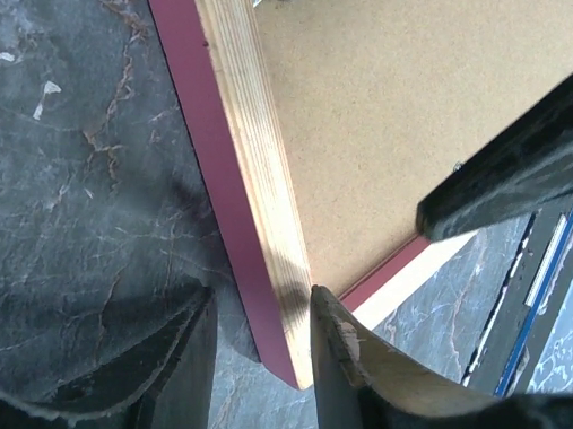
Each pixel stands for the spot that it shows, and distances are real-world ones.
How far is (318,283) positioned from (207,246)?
0.044 m

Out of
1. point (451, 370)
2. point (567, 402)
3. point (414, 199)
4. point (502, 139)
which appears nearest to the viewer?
point (567, 402)

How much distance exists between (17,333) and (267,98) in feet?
0.275

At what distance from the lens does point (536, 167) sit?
0.074 m

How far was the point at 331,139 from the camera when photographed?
15.9 centimetres

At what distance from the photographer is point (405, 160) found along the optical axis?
0.614ft

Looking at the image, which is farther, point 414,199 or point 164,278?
point 414,199

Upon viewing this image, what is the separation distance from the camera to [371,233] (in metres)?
0.183

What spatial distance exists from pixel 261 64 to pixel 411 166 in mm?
90

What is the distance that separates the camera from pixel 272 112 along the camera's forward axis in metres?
0.127

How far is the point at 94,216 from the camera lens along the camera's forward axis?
0.393 feet

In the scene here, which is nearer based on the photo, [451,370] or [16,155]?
[16,155]

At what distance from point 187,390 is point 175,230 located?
0.189 feet

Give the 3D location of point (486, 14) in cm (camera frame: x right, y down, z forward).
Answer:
(8.0, -8.0, 20.2)

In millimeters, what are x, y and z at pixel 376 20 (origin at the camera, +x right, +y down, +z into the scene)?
(29, -62, 161)

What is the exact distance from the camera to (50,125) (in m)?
0.108

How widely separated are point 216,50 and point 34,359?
87 millimetres

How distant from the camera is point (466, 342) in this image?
0.295 m

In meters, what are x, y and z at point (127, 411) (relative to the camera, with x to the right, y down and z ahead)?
(-0.020, 0.024, 0.058)

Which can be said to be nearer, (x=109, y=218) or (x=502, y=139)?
(x=502, y=139)

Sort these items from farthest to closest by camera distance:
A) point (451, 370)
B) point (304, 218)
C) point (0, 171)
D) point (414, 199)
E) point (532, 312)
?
point (532, 312) > point (451, 370) > point (414, 199) > point (304, 218) > point (0, 171)

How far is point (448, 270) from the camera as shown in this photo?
0.256 meters
